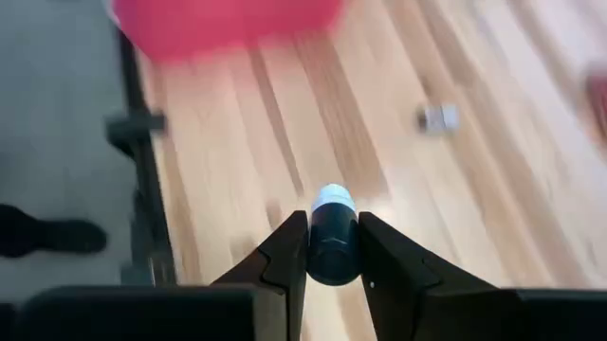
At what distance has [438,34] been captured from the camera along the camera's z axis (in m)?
0.408

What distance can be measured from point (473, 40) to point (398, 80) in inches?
5.11

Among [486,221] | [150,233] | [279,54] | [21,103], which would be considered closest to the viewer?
[150,233]

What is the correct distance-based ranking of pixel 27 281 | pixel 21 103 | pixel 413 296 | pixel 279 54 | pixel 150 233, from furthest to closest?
pixel 21 103 → pixel 27 281 → pixel 279 54 → pixel 150 233 → pixel 413 296

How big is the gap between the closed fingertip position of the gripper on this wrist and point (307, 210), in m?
0.214

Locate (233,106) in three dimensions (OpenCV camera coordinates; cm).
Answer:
(-8.1, -7.5, 35.4)

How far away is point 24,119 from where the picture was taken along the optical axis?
1146mm

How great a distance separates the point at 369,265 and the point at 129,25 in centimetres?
32.8

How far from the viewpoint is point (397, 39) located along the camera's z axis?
40.1 cm

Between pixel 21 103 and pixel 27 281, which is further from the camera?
pixel 21 103

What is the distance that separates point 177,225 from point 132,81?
0.590 feet

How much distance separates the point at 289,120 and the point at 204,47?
12.7 centimetres

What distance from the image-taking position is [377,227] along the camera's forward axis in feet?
0.301

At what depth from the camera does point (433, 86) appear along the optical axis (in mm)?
382

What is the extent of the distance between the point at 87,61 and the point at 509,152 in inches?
58.53

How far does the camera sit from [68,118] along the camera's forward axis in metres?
1.157

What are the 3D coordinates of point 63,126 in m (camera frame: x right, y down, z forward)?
(-0.905, -0.172, 1.148)

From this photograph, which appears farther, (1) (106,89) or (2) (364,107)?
(1) (106,89)

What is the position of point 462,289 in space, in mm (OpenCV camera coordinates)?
(30, 22, 58)

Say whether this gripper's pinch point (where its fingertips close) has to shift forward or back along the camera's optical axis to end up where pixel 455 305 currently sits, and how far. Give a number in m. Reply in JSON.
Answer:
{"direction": "back", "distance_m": 0.060}

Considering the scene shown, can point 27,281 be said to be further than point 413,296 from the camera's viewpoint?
Yes

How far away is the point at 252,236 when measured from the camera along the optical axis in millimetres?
310

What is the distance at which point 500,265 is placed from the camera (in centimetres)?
31.8

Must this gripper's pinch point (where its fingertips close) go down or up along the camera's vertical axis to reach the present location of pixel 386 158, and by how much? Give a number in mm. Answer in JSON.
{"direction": "up", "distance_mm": 34}

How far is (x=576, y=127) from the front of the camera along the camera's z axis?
37.8cm

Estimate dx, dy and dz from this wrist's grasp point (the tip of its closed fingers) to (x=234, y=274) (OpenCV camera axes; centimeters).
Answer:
(-2.5, 0.3, -4.5)

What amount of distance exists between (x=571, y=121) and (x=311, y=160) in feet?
1.079
